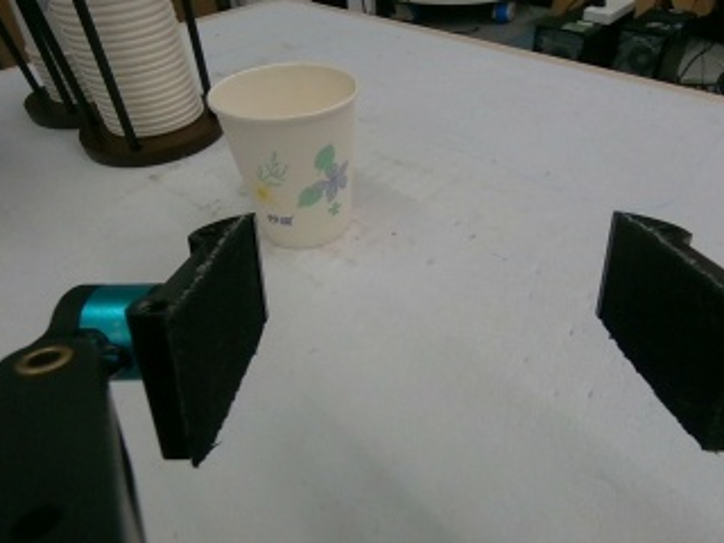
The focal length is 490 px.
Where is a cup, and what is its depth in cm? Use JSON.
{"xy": [281, 105], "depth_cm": 27.3}
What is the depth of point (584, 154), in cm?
34.5
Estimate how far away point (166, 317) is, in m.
0.07
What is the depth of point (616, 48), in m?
1.56
